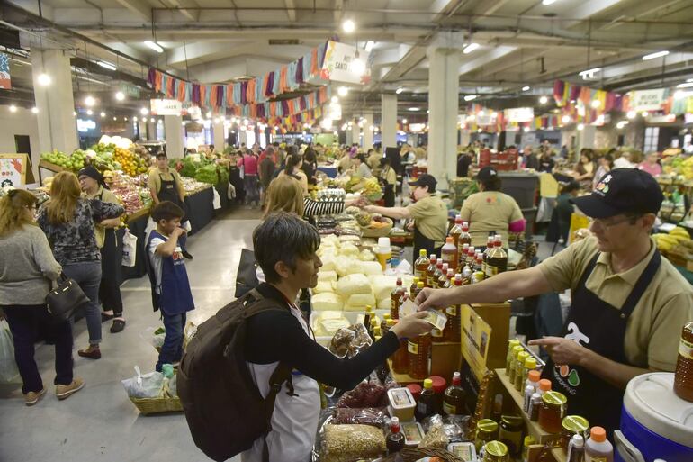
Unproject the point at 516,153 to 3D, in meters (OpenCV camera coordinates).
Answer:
(4.07, -1.86, 11.19)

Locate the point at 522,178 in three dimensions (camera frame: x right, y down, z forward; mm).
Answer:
(3811, -1131, 10094)

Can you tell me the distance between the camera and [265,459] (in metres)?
1.71

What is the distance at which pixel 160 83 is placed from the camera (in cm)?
1121

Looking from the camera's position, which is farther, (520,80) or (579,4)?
(520,80)

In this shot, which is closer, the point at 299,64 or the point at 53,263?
the point at 53,263

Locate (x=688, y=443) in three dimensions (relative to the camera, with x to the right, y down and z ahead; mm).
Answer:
(884, 550, 1206)

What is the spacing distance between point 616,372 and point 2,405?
15.5ft

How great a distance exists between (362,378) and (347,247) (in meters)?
3.20

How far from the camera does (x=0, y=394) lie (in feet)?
13.9

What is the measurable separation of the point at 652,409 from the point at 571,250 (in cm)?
100

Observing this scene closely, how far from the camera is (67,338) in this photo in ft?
13.3

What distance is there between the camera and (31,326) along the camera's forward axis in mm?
3961

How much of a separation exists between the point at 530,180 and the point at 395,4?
4.91 metres

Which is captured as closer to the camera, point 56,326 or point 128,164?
point 56,326

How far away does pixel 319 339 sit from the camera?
10.3 feet

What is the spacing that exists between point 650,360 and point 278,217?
1.44 meters

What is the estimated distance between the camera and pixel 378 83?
2048cm

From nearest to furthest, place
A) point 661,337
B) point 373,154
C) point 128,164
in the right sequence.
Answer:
point 661,337 < point 128,164 < point 373,154

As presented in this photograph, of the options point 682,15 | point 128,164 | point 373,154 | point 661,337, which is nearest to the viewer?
point 661,337

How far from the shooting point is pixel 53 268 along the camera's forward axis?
3797mm

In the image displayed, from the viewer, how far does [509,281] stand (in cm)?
227

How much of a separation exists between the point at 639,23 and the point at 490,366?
13149mm
